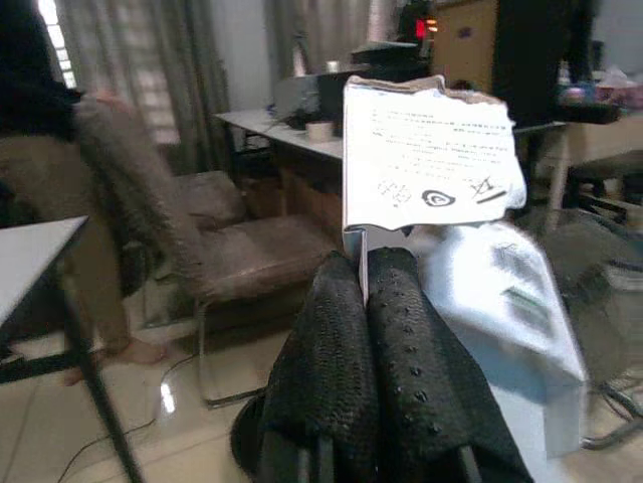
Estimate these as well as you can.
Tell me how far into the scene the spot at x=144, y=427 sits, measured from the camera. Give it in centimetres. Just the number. 110.9
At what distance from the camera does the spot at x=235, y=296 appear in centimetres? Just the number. 102.2
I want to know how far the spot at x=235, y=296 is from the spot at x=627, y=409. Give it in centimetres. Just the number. 106.0
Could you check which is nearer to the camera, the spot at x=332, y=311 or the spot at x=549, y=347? spot at x=332, y=311
